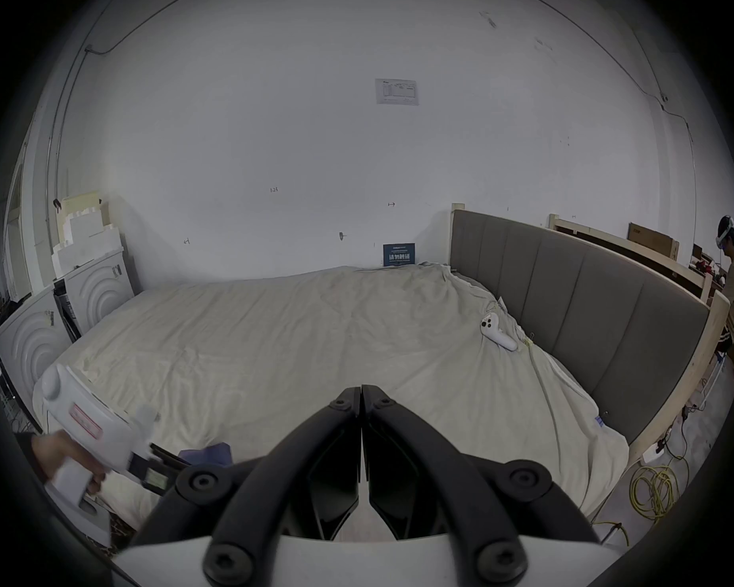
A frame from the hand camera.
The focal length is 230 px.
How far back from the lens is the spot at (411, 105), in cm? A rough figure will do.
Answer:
90 centimeters.
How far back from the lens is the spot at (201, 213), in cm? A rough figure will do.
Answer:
102 centimeters.
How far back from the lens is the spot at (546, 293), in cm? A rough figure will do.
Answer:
46 centimeters.
